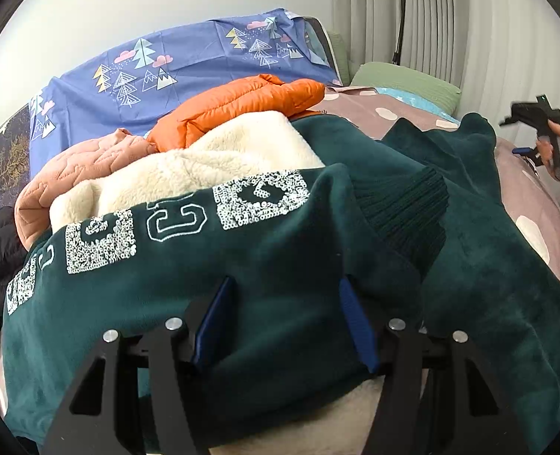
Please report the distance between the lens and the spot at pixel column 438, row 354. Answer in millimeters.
55 millimeters.
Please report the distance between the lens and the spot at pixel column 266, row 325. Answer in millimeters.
94 millimeters.
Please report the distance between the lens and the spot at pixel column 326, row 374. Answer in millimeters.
86 millimeters.
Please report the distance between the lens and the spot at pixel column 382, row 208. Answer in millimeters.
111 millimeters.
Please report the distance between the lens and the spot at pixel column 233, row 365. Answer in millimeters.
79 millimeters.
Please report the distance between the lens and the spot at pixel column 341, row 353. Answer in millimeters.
92 millimeters.
